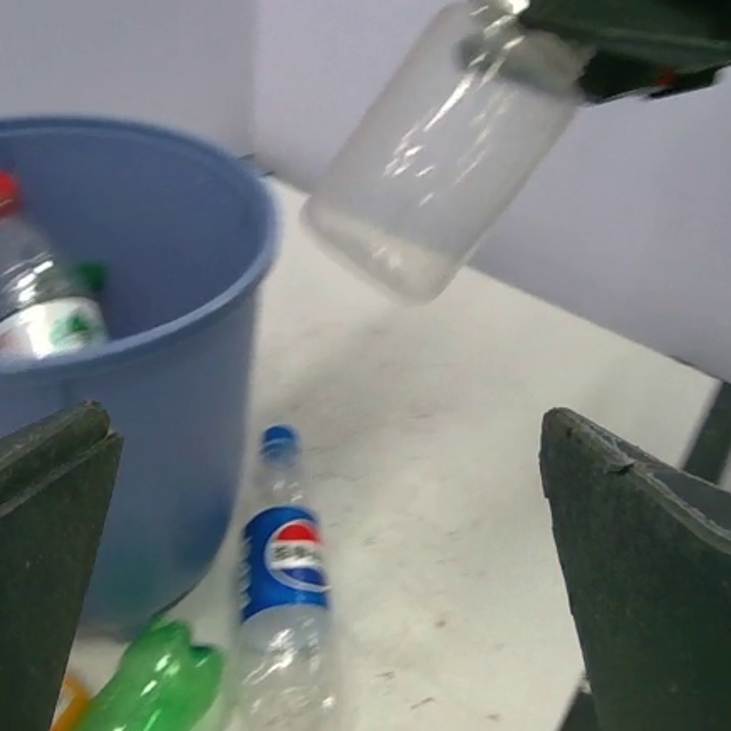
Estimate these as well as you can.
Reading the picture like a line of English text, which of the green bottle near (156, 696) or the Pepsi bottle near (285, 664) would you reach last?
the Pepsi bottle
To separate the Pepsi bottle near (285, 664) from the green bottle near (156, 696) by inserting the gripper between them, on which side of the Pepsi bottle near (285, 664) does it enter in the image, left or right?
left
